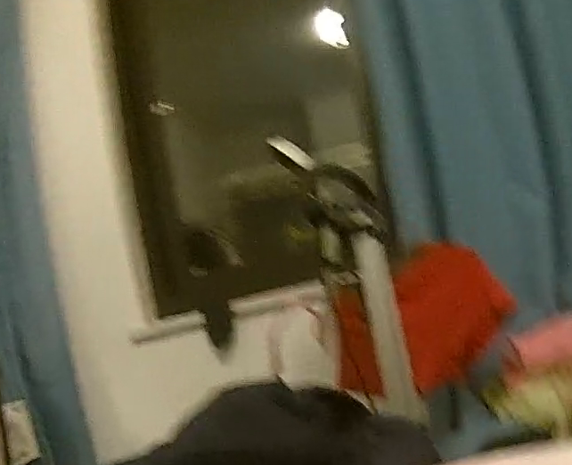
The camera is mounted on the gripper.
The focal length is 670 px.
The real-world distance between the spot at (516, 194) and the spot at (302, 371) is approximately 0.71 meters.
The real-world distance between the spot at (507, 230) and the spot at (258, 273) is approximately 0.70 meters.
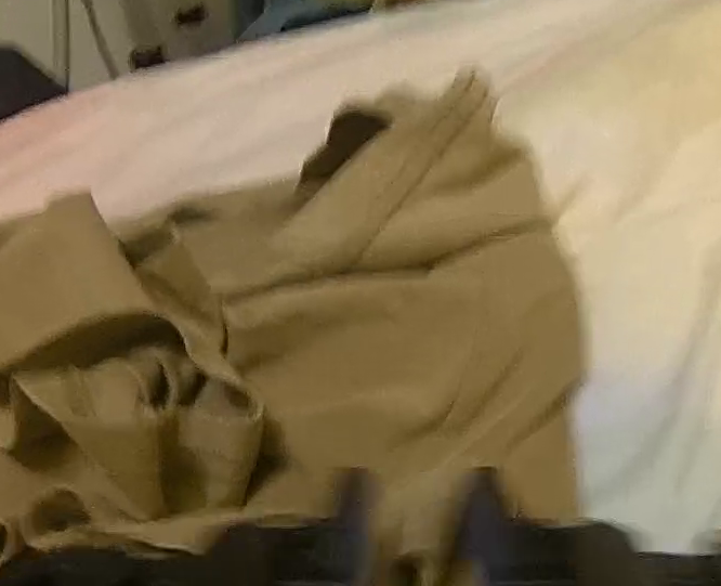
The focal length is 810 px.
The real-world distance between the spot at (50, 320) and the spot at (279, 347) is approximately 0.07 meters.
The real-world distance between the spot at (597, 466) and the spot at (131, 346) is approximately 0.14 meters.
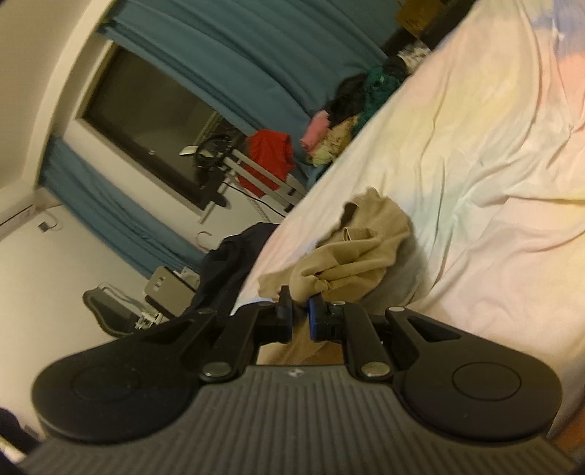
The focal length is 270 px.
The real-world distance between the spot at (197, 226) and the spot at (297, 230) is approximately 1.48 meters.
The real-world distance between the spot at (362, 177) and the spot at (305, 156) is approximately 1.07 meters.
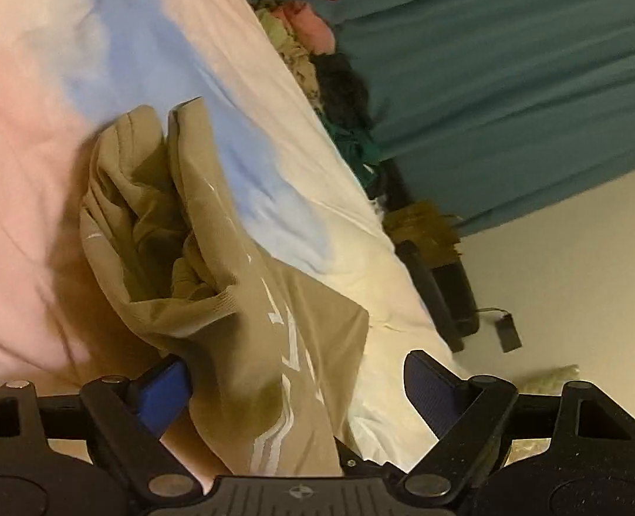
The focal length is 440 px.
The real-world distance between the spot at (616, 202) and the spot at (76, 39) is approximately 2.40 meters.
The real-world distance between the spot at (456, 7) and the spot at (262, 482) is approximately 1.76 meters.
